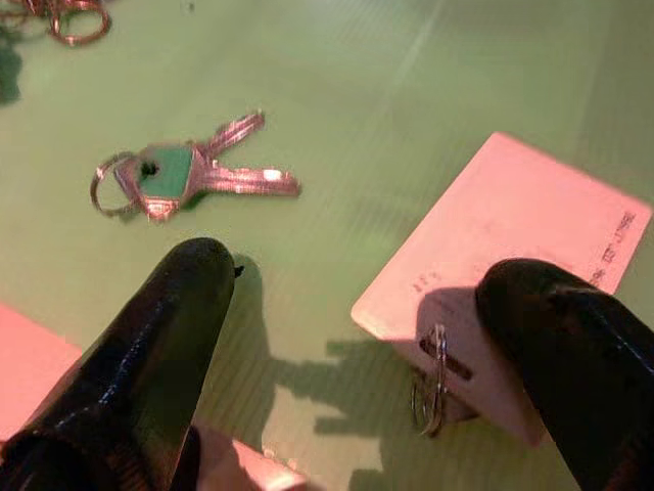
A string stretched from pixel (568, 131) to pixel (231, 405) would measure 14 centimetres.
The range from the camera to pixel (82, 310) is 12 centimetres.
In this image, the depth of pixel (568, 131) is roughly 14 centimetres.
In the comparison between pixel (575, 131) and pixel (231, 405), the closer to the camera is pixel (231, 405).
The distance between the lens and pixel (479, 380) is 10 centimetres.
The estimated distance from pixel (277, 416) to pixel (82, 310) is 6 centimetres.
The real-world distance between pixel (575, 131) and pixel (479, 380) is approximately 9 centimetres.
